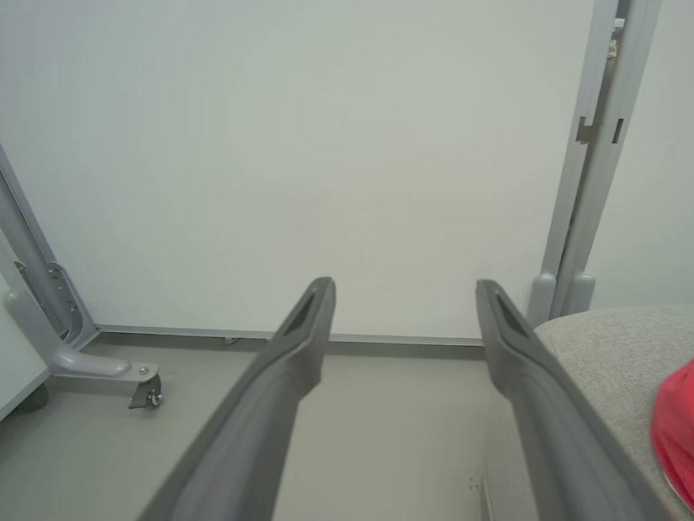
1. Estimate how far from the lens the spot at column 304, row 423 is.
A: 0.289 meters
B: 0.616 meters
B
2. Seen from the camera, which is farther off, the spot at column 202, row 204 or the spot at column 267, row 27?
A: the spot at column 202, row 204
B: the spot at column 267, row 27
A
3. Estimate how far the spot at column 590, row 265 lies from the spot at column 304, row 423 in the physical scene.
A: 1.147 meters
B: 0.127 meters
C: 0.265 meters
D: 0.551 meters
D
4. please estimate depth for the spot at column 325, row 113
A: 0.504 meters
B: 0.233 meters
A
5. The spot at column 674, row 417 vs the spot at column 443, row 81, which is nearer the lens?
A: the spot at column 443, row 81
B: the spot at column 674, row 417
B
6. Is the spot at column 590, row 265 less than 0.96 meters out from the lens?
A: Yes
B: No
A
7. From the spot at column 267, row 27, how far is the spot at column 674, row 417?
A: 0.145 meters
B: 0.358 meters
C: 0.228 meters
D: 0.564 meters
D
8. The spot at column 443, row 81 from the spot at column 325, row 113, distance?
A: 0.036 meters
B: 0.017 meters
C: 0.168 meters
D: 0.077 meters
C
